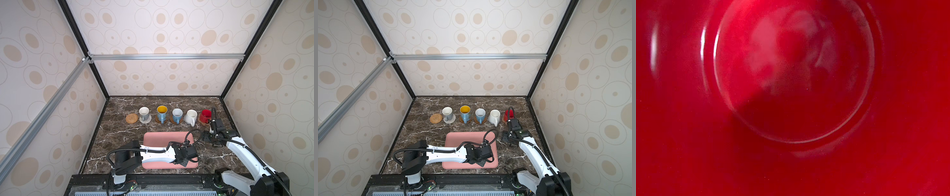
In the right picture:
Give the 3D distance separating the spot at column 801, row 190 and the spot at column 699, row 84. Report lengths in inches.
2.6 in
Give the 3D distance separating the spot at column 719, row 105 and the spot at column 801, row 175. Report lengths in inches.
2.1 in
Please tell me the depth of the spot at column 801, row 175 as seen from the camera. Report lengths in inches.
4.2 in
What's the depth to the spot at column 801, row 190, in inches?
3.8 in
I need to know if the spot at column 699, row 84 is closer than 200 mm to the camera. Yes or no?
yes
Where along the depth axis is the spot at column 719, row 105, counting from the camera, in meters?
0.112 m
